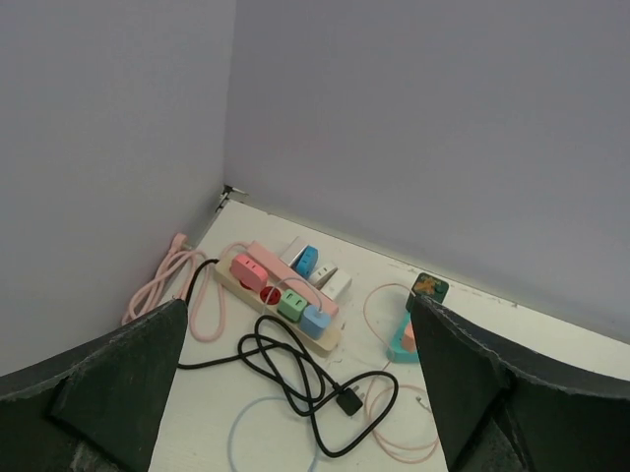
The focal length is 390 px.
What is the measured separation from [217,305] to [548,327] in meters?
0.668

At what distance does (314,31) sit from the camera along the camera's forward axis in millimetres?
570

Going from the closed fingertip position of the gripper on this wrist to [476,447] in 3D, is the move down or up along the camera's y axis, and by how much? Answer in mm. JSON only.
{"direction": "down", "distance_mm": 27}

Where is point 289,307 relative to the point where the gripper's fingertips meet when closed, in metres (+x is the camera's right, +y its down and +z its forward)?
(-0.042, 0.083, 0.459)

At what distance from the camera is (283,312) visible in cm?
62.5

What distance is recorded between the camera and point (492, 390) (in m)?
0.085

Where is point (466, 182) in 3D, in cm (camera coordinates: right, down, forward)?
(25.3, -10.0, 67.0)

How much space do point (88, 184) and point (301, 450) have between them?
0.445 meters

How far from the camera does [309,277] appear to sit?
0.676 meters

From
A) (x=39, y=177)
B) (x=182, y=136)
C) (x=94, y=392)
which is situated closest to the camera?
(x=94, y=392)

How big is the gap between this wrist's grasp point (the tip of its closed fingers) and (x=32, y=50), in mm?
309

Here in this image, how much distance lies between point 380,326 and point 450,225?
0.785ft

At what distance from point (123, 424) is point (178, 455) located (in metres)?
0.496

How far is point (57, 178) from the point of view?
36.5cm

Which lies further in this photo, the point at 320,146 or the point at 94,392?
the point at 320,146

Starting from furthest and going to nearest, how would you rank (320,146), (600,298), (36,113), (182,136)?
1. (600,298)
2. (320,146)
3. (182,136)
4. (36,113)

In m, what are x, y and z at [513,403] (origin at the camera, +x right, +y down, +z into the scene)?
(0.038, 0.033, 0.076)

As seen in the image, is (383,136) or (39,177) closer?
(39,177)

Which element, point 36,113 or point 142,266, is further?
point 142,266

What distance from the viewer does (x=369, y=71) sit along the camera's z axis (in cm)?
58.7

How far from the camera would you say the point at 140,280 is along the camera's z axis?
2.048 feet

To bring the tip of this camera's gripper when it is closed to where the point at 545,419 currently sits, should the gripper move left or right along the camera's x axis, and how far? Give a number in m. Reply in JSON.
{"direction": "right", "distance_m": 0.047}

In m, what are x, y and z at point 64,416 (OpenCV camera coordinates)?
(-0.050, 0.034, 0.073)

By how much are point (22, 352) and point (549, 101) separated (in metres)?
0.735

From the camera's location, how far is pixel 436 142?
634mm

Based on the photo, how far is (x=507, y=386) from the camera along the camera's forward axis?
0.257 feet

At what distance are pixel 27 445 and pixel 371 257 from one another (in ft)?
2.497
